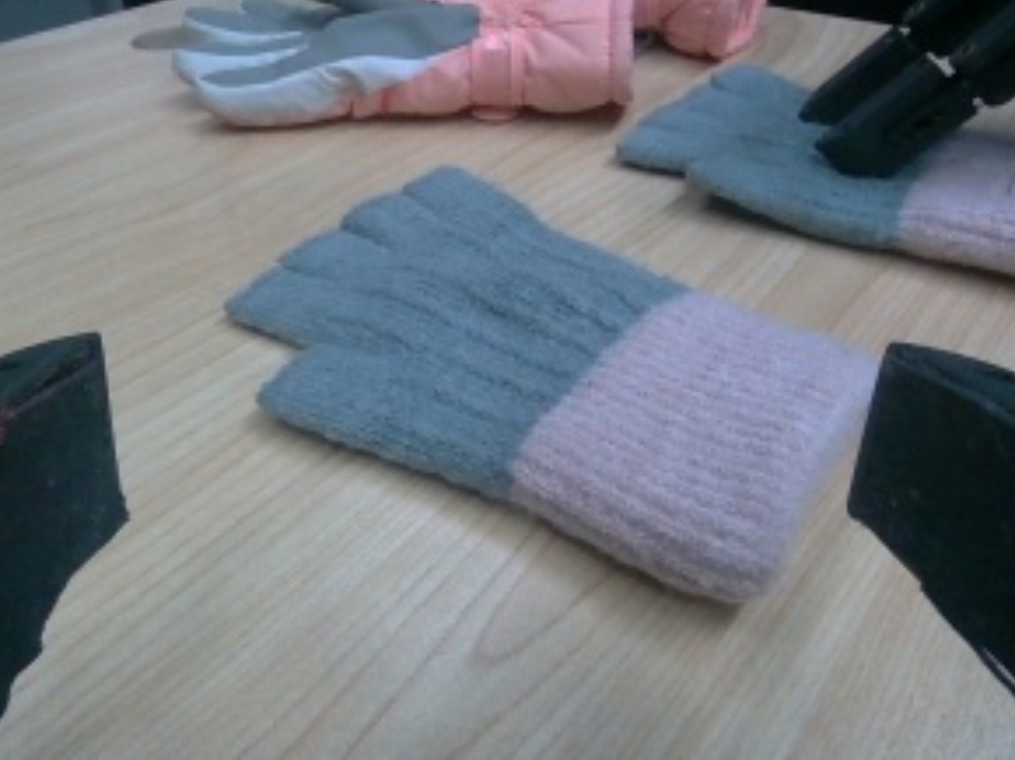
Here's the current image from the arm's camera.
Query: Tell me if the pink fabric seen at column 684, row 453 is wider than 11 centimetres. Return JSON.
Result: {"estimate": false}
Query: Which is further off, the knit glove seen at column 523, row 365 or the pink fabric seen at column 684, row 453? Return JSON.
Result: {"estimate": "knit glove"}
